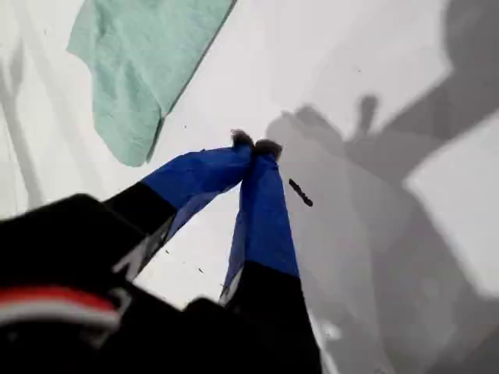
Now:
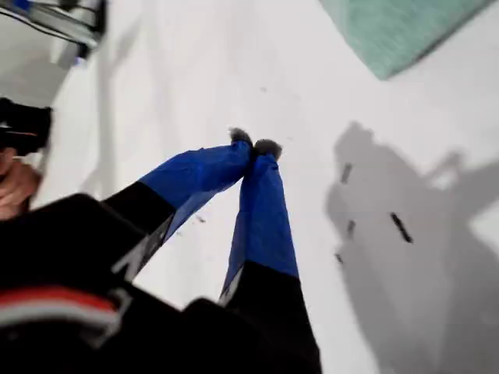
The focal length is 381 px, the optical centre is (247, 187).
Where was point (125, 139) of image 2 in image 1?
[38, 169]
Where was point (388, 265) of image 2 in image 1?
[298, 234]
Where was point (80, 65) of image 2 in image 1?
out of view
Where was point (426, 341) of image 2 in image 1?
[347, 303]
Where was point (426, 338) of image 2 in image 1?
[345, 299]
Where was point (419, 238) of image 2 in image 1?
[318, 199]
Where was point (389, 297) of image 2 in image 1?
[305, 266]
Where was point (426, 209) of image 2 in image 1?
[317, 168]
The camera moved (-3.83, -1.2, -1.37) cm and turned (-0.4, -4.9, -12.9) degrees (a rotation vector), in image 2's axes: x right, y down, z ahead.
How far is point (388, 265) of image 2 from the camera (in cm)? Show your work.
Same point in image 1: (298, 234)
Lens distortion: small
Without the rotation = (298, 234) rotated by (0.4, 4.9, 12.9) degrees = (320, 246)
Shift in x = 320 − 388 = -68 px
Pixels from centre = 320 − 247 = 73 px
Depth = (focal length × move right − pixels from centre × move ahead) / shift = (381 × (-3.83) − 73 × (-1.37)) / (-68) = (-1459.23 − (-100.01)) / (-68) = -1359.22 / (-68) = 20.0 cm
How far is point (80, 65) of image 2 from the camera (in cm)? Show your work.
Same point in image 1: out of view, so can't triangulate
Depth by eye ≈ 59.8 cm
